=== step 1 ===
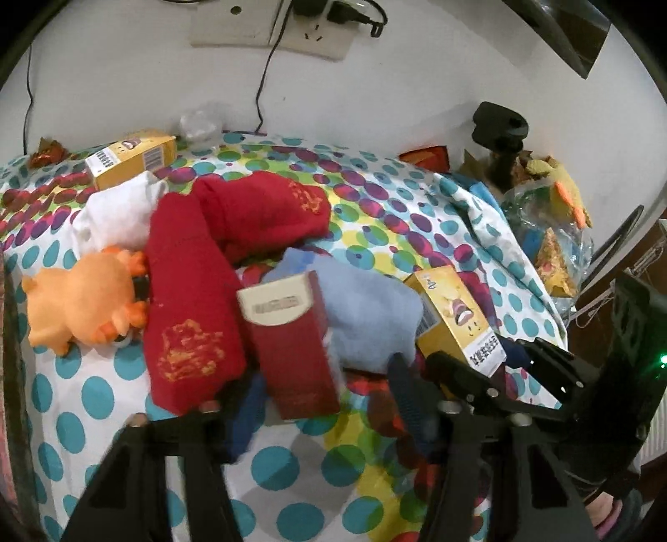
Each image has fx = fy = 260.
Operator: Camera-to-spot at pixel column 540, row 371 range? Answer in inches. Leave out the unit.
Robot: 5.2
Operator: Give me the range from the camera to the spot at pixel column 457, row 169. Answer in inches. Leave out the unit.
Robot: 14.4
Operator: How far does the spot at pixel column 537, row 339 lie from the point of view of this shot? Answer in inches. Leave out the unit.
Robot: 6.0
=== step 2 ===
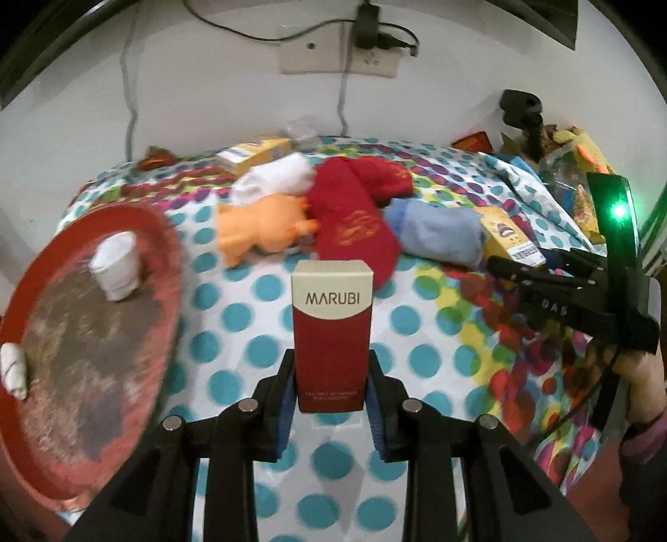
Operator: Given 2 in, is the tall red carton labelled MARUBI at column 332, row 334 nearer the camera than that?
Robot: nope
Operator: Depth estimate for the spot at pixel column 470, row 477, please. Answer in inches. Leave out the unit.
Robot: 2.0
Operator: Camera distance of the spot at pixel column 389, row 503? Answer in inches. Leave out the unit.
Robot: 4.2
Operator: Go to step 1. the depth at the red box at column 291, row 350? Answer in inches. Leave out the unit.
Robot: 3.8
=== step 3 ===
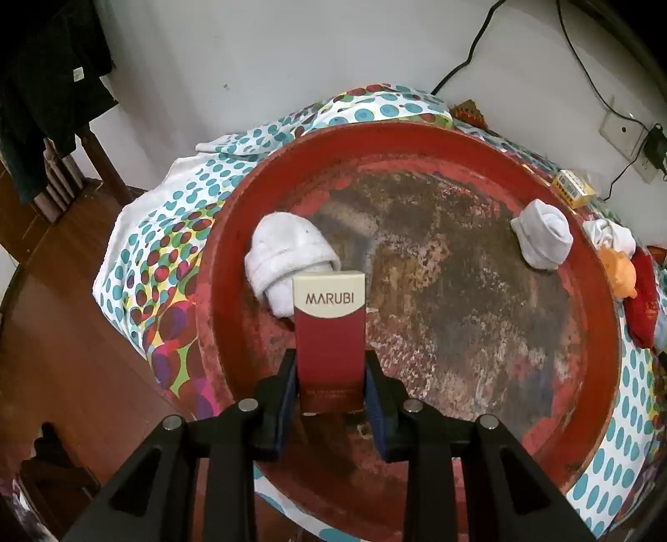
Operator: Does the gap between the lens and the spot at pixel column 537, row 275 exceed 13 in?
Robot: nope
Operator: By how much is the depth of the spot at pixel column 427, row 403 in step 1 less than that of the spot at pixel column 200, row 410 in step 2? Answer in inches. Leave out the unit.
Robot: 2.3
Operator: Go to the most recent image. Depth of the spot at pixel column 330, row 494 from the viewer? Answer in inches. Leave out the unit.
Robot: 3.2
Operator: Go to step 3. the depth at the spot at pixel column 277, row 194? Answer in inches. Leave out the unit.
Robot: 7.3
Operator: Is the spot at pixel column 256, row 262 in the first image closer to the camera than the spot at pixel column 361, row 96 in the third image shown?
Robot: yep
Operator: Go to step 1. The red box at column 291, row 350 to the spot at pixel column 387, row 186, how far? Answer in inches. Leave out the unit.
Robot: 9.5
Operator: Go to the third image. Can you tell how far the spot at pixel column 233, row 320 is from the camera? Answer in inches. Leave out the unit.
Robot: 5.2
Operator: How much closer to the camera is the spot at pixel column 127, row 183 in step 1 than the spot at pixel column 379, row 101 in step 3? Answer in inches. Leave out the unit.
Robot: 6.2
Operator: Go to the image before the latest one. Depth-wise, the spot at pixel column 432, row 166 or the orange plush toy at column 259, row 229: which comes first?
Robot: orange plush toy at column 259, row 229
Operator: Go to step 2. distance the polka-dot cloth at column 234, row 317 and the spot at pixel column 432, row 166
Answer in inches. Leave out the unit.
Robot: 13.0
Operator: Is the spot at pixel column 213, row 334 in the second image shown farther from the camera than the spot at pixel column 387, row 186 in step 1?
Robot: nope
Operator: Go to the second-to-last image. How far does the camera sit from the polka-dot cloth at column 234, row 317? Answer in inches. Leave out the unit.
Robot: 6.9
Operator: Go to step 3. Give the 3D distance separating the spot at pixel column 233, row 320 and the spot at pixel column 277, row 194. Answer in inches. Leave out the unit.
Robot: 4.1
